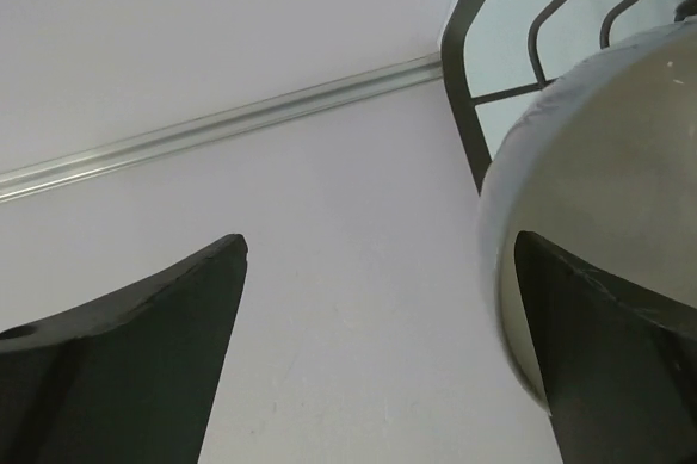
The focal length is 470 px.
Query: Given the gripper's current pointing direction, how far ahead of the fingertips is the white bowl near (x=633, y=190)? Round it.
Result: 0.02 m.
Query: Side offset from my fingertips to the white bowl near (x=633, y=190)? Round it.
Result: Roughly 0.09 m to the right.
